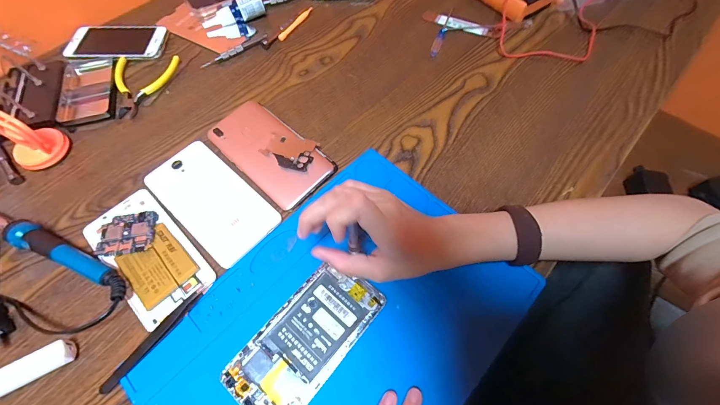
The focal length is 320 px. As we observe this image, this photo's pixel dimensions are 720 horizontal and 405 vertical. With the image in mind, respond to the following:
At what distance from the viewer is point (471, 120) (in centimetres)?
40.1

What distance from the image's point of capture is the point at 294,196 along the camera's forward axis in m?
0.35

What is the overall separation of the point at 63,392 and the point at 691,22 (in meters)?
0.87

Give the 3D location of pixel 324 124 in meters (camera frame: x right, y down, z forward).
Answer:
(-0.044, -0.098, 0.403)

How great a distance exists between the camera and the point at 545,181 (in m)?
0.36

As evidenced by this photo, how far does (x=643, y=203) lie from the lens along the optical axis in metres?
0.30

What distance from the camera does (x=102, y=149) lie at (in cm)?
39.2

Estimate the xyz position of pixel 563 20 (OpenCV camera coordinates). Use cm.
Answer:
(31.3, -28.0, 49.3)

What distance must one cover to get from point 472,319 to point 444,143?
0.658 ft

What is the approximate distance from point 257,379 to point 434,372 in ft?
0.49

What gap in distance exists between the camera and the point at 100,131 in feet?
1.33

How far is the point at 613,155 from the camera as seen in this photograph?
38.2 centimetres

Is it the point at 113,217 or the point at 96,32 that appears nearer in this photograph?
the point at 113,217

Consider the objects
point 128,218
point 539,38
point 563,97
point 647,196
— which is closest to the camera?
point 647,196

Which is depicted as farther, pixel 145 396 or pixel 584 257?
pixel 584 257

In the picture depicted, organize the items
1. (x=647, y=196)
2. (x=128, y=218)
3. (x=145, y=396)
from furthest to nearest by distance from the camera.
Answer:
(x=128, y=218)
(x=647, y=196)
(x=145, y=396)

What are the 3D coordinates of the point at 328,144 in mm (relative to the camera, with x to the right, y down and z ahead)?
(-39, -70, 389)

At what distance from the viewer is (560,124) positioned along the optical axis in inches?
15.73

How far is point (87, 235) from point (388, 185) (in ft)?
1.04

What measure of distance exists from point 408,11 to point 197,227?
0.44m

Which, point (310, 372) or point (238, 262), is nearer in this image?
point (310, 372)

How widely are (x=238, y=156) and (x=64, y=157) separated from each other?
0.704 ft

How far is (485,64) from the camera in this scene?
44.3 centimetres
